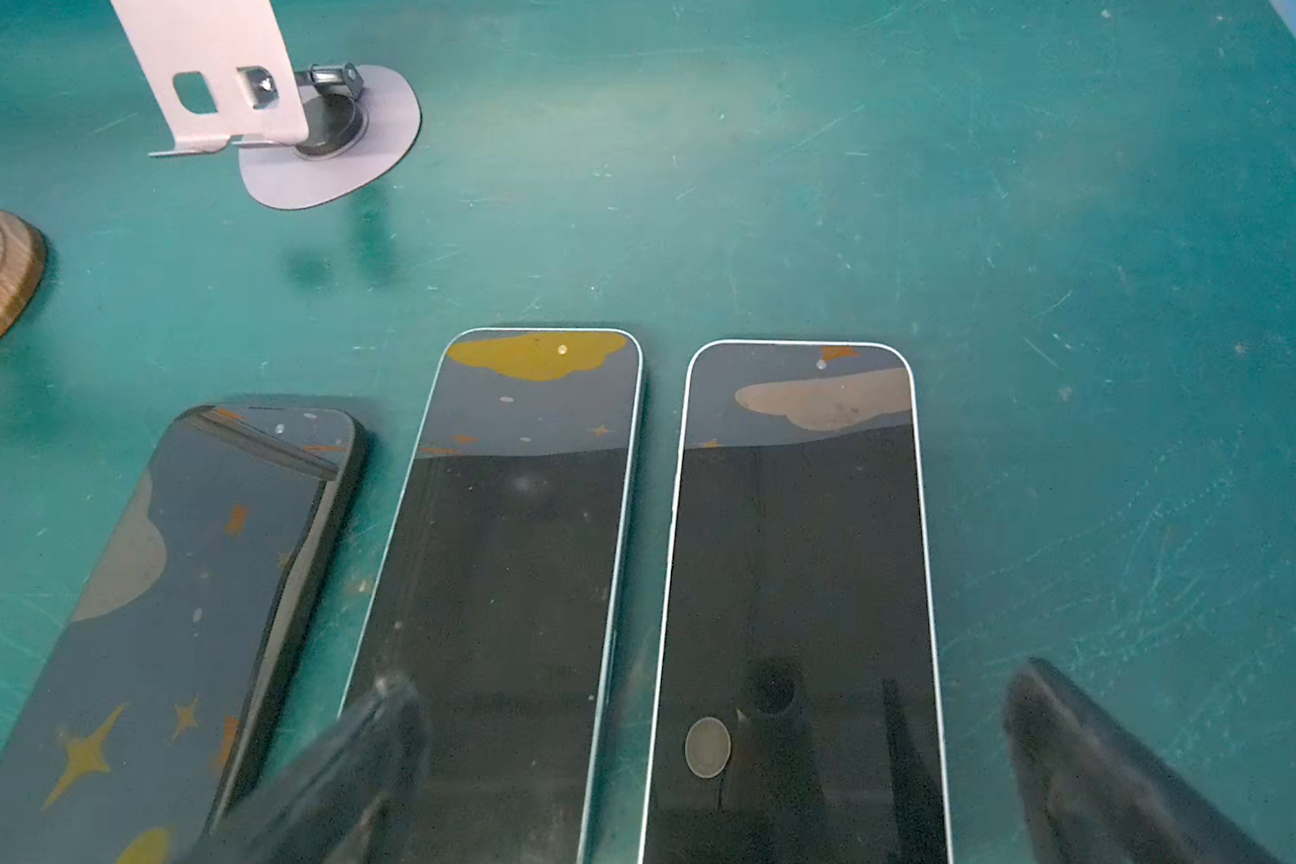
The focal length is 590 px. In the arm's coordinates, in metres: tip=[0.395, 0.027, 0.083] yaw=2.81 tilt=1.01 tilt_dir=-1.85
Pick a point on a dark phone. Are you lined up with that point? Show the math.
Dark phone: at (497, 587)
Spot straight below the gripper: (718, 713)
Offset right in the picture ≈ -0.064 m
Offset up in the picture ≈ 0.031 m
Picture right, in the arm's axes = (cos(yaw), sin(yaw)) = (cos(2.81), sin(2.81)) = (-0.946, 0.326)
Picture up, in the arm's axes = (-sin(yaw), cos(yaw)) = (-0.326, -0.946)
Move = offset right · picture right + offset up · picture up = -0.064 · (-0.946, 0.326) + 0.031 · (-0.326, -0.946) = (0.050, -0.050) m
Goal = tip + move = (0.395, 0.027) + (0.050, -0.050) = (0.445, -0.023) m
Length of the move = √(0.050² + (-0.050)²) = 0.071 m
Lined up (within 0.02 m)? 0.071 ≥ 0.02, so no
